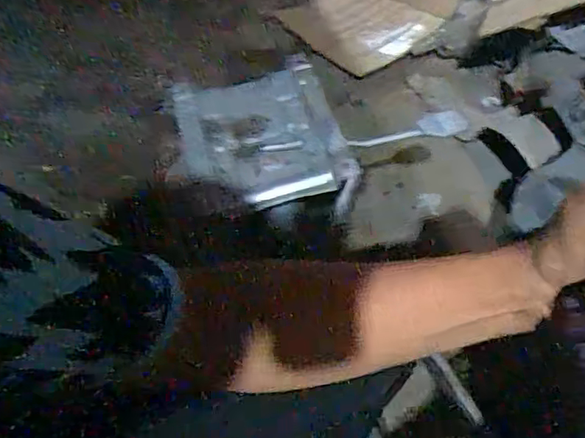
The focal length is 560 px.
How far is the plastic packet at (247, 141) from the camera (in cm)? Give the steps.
Opposite edges: (180, 156), (334, 118)
Real size: about 19.4 cm
Size in pixels = sqrt((334 - 180)^2 + (156 - 118)^2) = 159 px
Distance from the camera = focal length * real size / size in pixels = 560 * 19.4 / 159 = 68.3 cm
